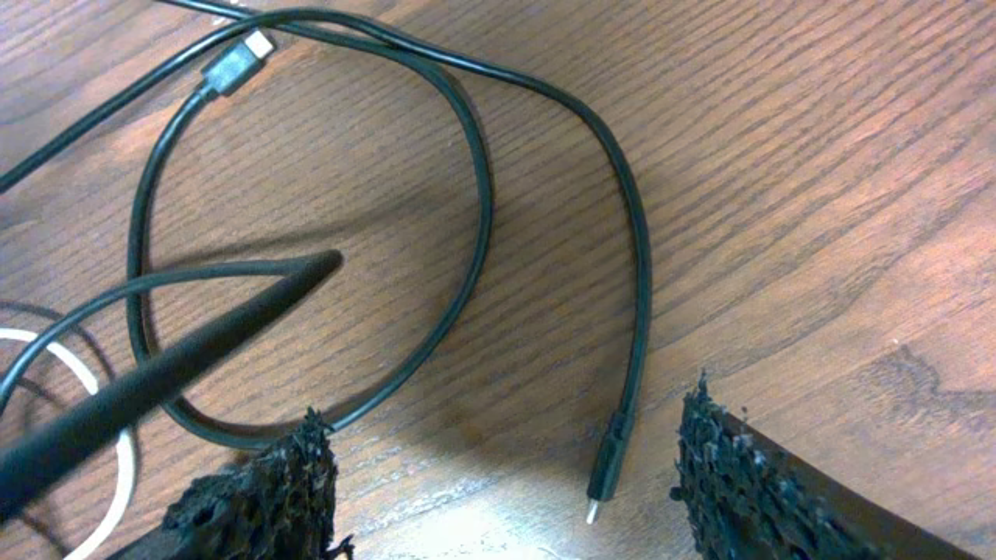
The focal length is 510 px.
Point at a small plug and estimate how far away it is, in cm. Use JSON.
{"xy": [237, 64], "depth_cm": 18.8}
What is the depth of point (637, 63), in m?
0.172
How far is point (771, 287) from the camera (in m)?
0.151
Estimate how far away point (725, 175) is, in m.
0.160
